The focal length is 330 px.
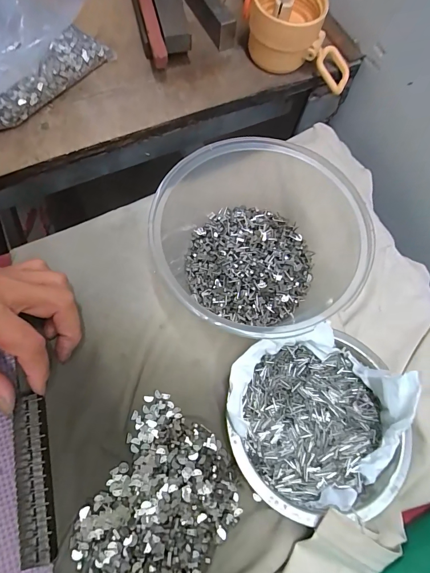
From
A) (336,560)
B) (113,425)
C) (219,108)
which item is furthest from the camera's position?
(219,108)

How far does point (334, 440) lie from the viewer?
0.226 m

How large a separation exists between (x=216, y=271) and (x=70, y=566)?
0.213 meters

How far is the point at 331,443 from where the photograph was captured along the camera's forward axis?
0.225 metres

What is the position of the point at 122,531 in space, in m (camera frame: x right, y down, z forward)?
(-0.058, 0.153, 0.205)

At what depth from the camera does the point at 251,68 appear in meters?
0.317

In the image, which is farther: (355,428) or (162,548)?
(355,428)

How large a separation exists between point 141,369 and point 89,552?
112 mm

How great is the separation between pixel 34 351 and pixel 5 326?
23 millimetres

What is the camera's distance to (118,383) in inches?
9.29

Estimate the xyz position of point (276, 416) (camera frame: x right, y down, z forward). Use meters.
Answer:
(0.043, 0.091, 0.228)

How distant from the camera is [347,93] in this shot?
0.347 metres

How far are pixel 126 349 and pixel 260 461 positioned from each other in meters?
0.122

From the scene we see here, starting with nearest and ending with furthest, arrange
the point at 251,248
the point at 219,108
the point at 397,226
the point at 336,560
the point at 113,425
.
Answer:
the point at 336,560 → the point at 113,425 → the point at 251,248 → the point at 219,108 → the point at 397,226

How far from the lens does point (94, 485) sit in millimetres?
215

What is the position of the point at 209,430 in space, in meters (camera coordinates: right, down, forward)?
(-0.004, 0.101, 0.229)

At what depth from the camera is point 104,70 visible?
30.2cm

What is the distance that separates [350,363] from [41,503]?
228 mm

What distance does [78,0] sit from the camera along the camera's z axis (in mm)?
206

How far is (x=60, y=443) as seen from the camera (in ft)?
0.737

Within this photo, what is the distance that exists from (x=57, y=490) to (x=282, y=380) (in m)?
0.167

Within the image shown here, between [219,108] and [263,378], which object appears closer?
[263,378]

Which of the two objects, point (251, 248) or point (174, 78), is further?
point (174, 78)
